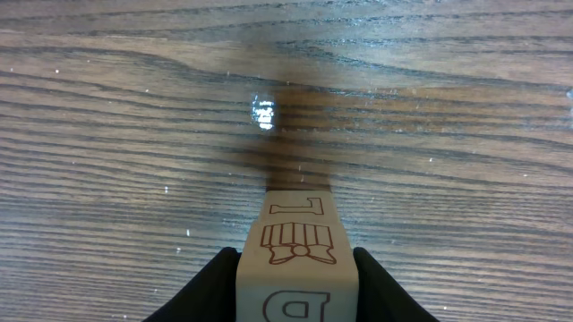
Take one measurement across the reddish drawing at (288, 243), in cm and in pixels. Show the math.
Physical span ≈ 2.2 cm
Opposite edges: (260, 243), (332, 243)
Span in pixels = 332 − 260 = 72 px
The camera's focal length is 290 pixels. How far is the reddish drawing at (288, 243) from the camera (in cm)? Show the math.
Depth = focal length × physical span / span in pixels = 290 × 2.2 / 72 = 8.9 cm
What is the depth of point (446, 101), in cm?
11.6
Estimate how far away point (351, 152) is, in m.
0.123
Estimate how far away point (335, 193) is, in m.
0.128
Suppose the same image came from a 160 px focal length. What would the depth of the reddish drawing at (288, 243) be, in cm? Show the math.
Depth = focal length × physical span / span in pixels = 160 × 2.2 / 72 = 4.9 cm
